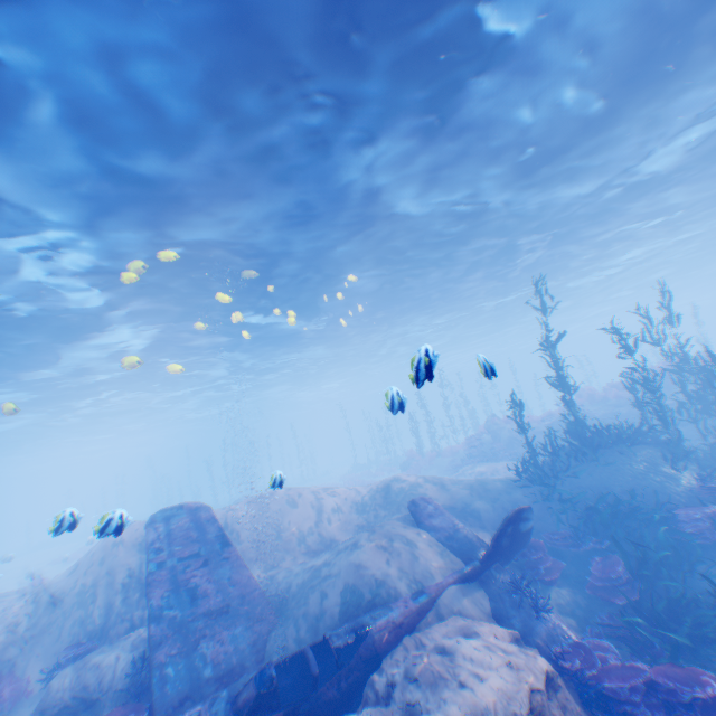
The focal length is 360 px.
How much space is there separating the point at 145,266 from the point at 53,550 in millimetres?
44459

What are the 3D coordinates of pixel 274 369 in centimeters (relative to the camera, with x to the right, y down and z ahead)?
(-858, 121, 3688)

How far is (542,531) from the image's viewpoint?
10953mm

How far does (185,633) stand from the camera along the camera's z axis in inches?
314

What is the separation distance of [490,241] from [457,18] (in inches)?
489

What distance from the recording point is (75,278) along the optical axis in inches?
531

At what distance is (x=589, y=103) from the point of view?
11062 mm

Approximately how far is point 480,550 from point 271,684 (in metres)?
5.58

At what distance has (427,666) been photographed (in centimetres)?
589

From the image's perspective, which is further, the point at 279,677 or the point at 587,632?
the point at 587,632

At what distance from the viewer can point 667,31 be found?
365 inches

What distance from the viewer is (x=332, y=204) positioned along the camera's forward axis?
12.9 metres

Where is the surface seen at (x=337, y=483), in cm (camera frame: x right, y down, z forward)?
(-199, 1210, 3441)

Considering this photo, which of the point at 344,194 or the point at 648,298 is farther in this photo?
the point at 648,298

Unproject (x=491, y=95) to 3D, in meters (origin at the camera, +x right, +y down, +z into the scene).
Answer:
(3.70, -7.25, 9.90)

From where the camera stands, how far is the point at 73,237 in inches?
449

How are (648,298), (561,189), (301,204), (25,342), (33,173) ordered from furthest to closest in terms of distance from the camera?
(648,298)
(25,342)
(561,189)
(301,204)
(33,173)

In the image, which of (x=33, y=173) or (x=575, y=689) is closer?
(x=575, y=689)

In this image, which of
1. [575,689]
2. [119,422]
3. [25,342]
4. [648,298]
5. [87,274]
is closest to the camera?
[575,689]

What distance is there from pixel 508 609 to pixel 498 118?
42.8ft

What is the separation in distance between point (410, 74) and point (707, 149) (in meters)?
15.3

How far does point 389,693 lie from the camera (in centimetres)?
611

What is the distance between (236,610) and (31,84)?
12006 millimetres
